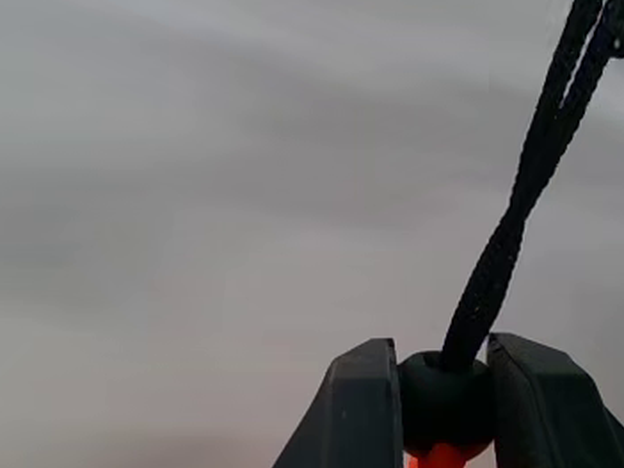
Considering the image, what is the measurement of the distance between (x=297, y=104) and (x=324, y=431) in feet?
0.72

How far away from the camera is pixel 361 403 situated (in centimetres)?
7.6

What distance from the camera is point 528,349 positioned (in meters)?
0.09

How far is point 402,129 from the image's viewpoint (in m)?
0.29

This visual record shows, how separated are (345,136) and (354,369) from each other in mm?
195

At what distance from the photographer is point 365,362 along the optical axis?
0.281 ft

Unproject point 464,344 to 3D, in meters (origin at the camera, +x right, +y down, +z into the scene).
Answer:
(0.020, 0.015, 0.092)

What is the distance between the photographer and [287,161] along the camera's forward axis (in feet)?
0.81

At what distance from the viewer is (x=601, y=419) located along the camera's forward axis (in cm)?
7.0

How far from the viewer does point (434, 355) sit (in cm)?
9.5

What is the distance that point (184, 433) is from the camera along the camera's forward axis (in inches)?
6.11

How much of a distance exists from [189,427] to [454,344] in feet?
0.28

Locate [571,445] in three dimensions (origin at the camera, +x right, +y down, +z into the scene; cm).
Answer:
(2.6, 2.1, 6.7)

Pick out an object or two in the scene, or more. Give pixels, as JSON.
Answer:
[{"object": "black cord", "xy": [553, 112]}]
